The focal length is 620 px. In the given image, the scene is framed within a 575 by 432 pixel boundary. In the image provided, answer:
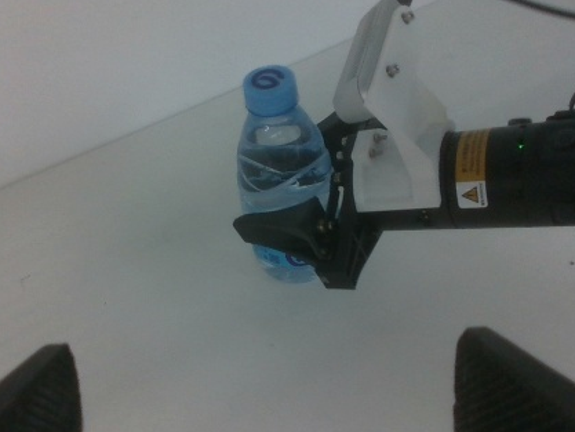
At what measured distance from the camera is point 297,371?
1.408 feet

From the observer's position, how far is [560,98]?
0.622 metres

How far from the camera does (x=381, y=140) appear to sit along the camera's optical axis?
347mm

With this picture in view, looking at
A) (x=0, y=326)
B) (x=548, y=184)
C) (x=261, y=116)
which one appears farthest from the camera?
(x=0, y=326)

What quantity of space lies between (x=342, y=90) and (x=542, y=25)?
1.609 ft

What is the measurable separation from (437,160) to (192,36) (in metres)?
0.328

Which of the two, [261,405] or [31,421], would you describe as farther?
[261,405]

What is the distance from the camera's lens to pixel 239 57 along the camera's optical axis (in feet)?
2.055

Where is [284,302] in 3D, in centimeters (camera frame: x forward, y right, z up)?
(47.4, -0.2, -6.6)

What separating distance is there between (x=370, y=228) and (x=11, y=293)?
312 millimetres

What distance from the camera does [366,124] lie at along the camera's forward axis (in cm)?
35.1

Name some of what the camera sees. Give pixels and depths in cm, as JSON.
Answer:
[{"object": "bottle", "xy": [277, 180], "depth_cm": 37.7}]

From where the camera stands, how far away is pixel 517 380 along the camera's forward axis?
0.319ft

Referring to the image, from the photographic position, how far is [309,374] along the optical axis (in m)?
0.428

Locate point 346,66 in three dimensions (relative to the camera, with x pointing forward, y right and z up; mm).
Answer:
(335, 31, 79)

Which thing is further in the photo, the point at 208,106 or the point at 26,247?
the point at 208,106

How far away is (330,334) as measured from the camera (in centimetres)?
45.0

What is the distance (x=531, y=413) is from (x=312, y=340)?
36.0 centimetres
